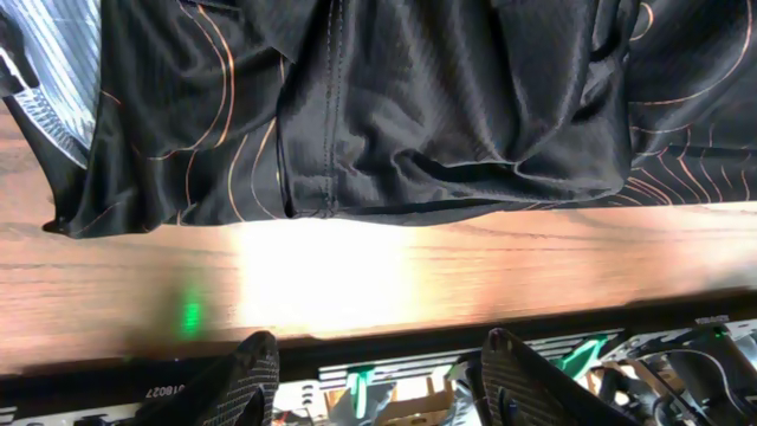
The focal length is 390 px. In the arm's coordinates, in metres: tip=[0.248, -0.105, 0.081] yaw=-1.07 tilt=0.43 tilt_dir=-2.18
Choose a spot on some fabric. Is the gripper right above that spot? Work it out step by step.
Fabric: pixel (390, 111)
Going straight down, the gripper lands at: (336, 143)
Offset right in the picture ≈ 0.021 m
Offset up in the picture ≈ 0.013 m
Picture right, in the arm's axes = (cos(yaw), sin(yaw)) = (cos(-1.07), sin(-1.07)) = (0.480, -0.877)
Picture up, in the arm's axes = (-sin(yaw), cos(yaw)) = (0.877, 0.480)
Move = offset right · picture right + offset up · picture up = 0.021 · (0.480, -0.877) + 0.013 · (0.877, 0.480) = (0.021, -0.012) m
Goal = tip + move = (0.248, -0.105) + (0.021, -0.012) = (0.269, -0.117) m
Distance to move = √(0.021² + (-0.012)²) = 0.024 m
Lined up (within 0.02 m)? 0.024 ≥ 0.02, so no
